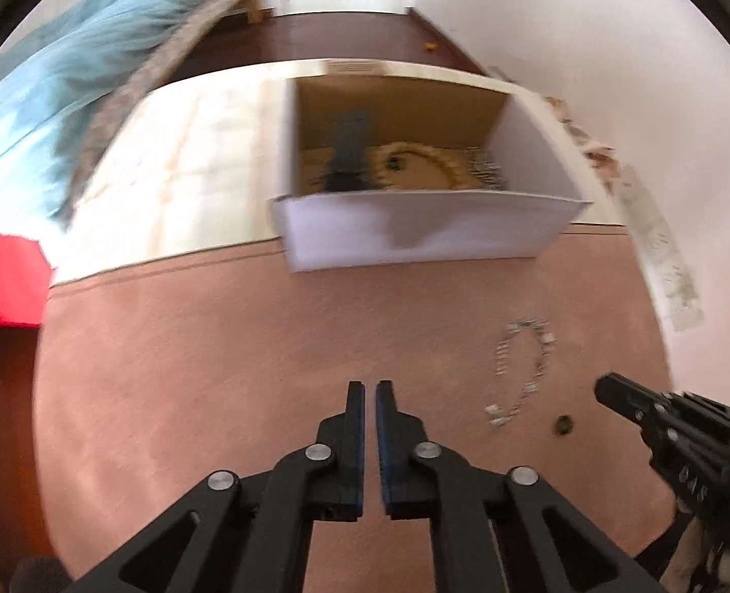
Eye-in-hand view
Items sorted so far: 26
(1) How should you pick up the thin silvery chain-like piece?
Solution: I should pinch it gently and lift it slowly so it doesn't snag or break.
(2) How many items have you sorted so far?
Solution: I have sorted 26 items so far.
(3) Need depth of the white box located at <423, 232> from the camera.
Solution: 16.8 cm
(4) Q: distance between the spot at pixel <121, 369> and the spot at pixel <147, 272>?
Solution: 7.1 cm
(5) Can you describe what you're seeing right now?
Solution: I see a brown and cream tabletop with an open container holding a few items, a thin chain-like piece and a small dark round object lying nearby, and black gripper jaws in the foreground.
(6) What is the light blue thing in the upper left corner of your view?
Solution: It looks like a piece of rumpled light blue fabric.
